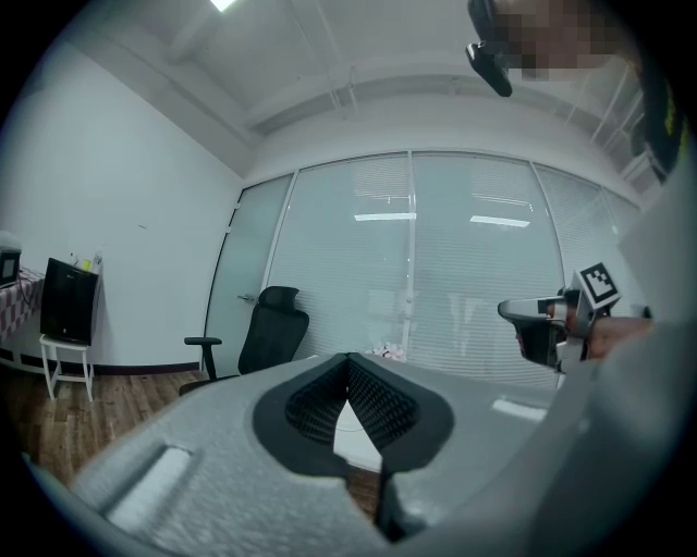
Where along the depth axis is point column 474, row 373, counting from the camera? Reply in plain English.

Estimated at 0.71m.

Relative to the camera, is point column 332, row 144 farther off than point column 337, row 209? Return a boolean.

true

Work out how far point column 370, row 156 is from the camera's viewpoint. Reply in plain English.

About 1.24m.

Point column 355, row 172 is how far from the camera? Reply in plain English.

1.26m.

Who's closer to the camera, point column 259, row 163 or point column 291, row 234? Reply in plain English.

That's point column 291, row 234.

